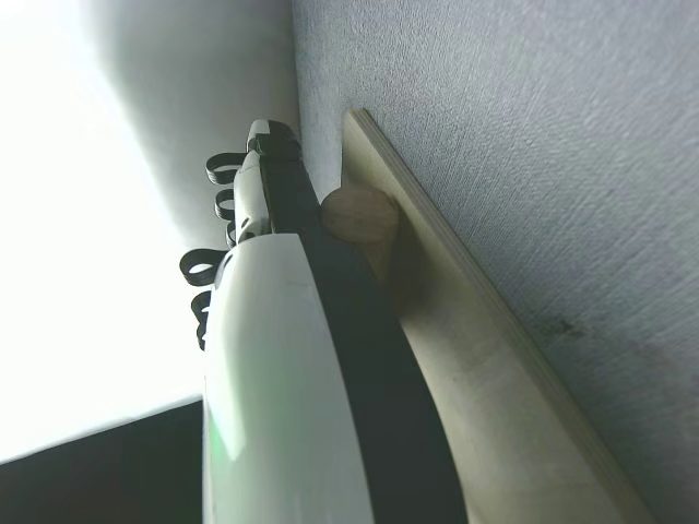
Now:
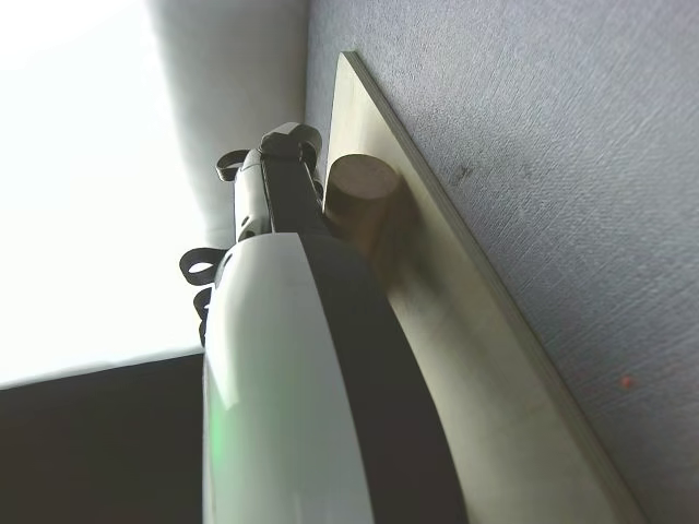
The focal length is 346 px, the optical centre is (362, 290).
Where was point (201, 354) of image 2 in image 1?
hidden
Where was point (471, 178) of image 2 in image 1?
[576, 342]
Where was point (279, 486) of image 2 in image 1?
on the gripper
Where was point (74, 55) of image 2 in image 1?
[27, 132]
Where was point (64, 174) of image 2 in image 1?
[45, 255]
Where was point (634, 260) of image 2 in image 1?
out of view
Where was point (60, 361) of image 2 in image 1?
[80, 422]
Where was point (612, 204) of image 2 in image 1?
out of view
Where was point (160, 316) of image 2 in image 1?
[173, 368]
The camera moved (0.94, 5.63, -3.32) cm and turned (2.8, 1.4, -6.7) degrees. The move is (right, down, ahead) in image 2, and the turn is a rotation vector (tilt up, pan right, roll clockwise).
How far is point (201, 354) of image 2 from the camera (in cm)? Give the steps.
Same point in image 1: hidden, so can't triangulate
Depth: about 54.7 cm
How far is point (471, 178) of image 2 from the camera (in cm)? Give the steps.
Same point in image 1: (576, 342)
Lens distortion: small
With the camera's turn undone = (576, 342) rotated by (-2.8, -1.4, 6.7) degrees = (558, 383)
Parallax in y = 383 - 178 = 205 px
Pixels from centre = 383 - 290 = 93 px
Depth = (focal length * move down - pixels from centre * move ahead) / parallax = (346 * 5.63 - 93 * (-3.32)) / 205 = (1947.98 - (-308.76)) / 205 = 2256.74 / 205 = 11.0 cm
